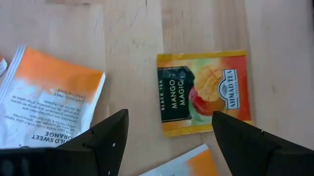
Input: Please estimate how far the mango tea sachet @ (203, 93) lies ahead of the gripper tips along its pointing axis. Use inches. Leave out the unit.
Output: 1.0
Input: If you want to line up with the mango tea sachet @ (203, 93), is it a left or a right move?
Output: right
